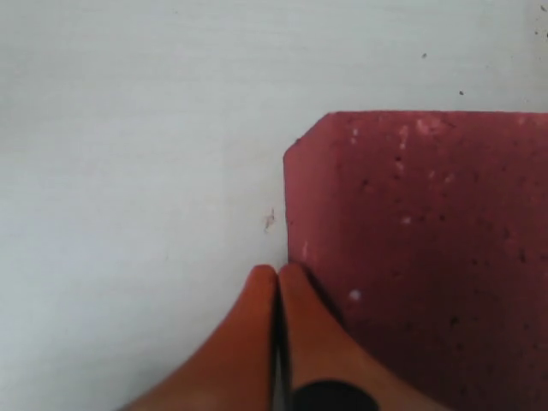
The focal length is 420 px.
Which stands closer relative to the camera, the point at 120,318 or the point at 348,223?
the point at 348,223

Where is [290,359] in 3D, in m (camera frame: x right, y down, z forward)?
(0.003, 0.030, 0.073)

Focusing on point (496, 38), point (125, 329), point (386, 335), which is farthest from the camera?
point (496, 38)

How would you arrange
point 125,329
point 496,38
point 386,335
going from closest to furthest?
point 386,335, point 125,329, point 496,38

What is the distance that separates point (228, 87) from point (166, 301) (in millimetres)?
76

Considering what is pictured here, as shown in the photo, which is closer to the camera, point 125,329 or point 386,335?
point 386,335

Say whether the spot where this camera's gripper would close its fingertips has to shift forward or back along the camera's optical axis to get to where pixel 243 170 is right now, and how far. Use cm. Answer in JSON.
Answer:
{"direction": "forward", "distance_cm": 2.8}

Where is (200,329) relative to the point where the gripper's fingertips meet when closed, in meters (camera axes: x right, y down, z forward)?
(-0.025, 0.014, 0.017)

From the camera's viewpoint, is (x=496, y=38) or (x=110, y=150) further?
(x=496, y=38)

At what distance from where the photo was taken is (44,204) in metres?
0.133

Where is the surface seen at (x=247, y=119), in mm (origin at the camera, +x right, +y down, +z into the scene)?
(-9, -24, 151)

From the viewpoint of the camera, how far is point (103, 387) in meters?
0.128

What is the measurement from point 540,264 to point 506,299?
0.013m

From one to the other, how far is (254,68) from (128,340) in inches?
4.00

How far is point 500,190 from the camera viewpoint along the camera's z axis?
0.341 feet

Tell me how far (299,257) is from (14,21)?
0.396 feet

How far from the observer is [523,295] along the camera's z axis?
0.101 m

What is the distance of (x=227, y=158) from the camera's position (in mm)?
147

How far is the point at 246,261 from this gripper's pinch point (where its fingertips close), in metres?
0.026

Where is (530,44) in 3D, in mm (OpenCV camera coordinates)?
(111, -61, 183)

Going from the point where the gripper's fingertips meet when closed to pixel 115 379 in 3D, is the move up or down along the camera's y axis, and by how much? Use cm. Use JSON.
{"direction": "down", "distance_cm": 2.7}

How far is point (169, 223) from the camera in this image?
140mm

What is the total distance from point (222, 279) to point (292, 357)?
0.231 ft

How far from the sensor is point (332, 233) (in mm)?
102

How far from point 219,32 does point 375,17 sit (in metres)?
0.063

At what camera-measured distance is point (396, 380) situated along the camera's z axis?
65 millimetres

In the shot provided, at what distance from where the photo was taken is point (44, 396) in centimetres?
12.4
